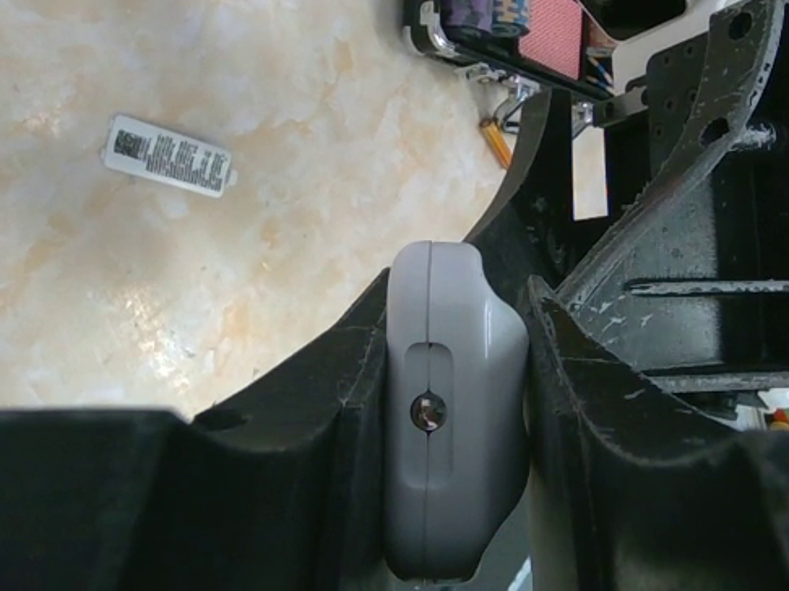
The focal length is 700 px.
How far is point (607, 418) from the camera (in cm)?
7.6
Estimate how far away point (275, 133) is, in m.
0.372
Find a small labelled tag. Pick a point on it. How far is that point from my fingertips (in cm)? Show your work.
Where the fingertips would meet: pixel (461, 292), depth ≈ 14.9 cm
Small labelled tag: pixel (168, 156), depth ≈ 32.0 cm
Ahead = object depth - fingertip depth = 32.0 - 14.9 = 17.1 cm
Right of the fingertips ≈ -13.4 cm
Down from the fingertips ≈ -4.0 cm
Total distance = sqrt(ahead^2 + right^2 + down^2) = sqrt(17.1^2 + (-13.4)^2 + (-4.0)^2) = 22.1 cm
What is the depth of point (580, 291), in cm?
16.0
